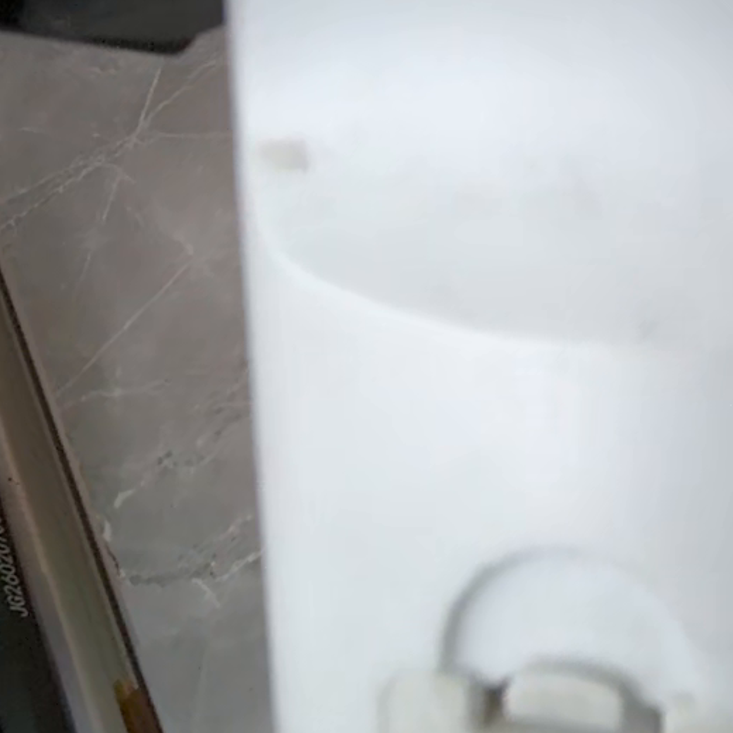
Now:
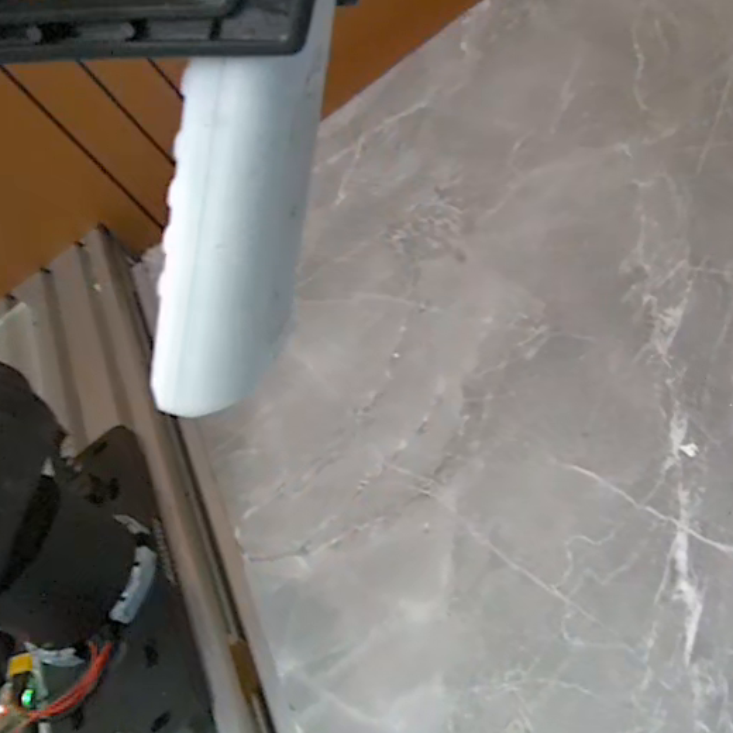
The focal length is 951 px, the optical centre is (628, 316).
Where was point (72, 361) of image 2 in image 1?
out of view
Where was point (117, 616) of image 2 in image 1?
out of view
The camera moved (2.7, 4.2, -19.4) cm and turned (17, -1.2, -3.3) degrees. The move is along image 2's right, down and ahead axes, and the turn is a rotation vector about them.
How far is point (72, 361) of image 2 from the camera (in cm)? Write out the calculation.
Match in image 1: out of view, so can't triangulate
Depth by eye ≈ 61.3 cm
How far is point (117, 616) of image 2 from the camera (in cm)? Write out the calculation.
Match in image 1: out of view, so can't triangulate
Depth by eye ≈ 45.0 cm
